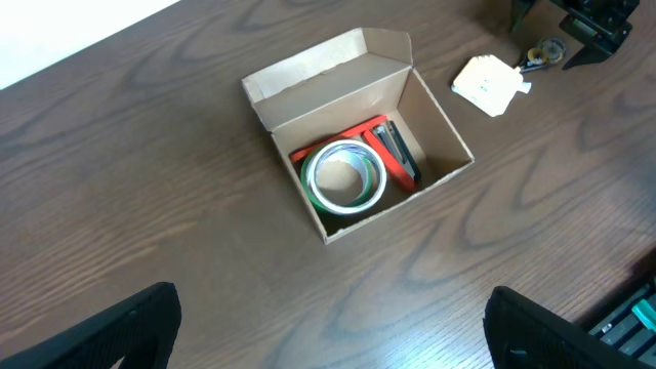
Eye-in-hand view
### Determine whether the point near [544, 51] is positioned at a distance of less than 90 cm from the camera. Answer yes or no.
yes

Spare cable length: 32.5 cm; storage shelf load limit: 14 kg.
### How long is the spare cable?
32.5 cm

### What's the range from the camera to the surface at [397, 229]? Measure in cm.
45

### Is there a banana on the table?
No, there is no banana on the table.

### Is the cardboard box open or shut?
Open

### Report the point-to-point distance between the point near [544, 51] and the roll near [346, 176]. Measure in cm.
37

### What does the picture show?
A small cardboard box holding tape rolls and red and black items sits on a wood-grain table, with black gripper fingers at the bottom edge.

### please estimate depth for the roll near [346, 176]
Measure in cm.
47

